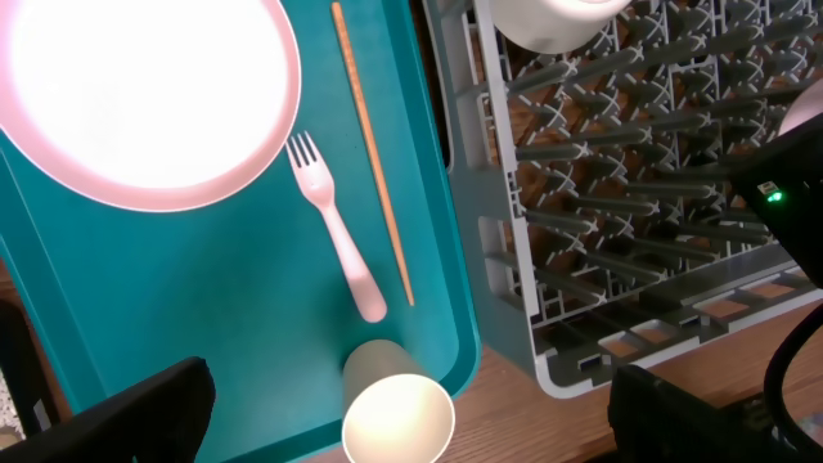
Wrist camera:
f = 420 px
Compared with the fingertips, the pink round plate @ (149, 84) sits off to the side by eighteen centimetres left.
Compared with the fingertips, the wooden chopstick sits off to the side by one centimetre left.
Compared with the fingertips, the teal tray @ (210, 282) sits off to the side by fifteen centimetres left.
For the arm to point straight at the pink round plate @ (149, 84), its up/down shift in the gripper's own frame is four centimetres up.
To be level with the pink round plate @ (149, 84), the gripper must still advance twenty-two centimetres.
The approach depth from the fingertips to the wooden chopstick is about twenty-three centimetres.
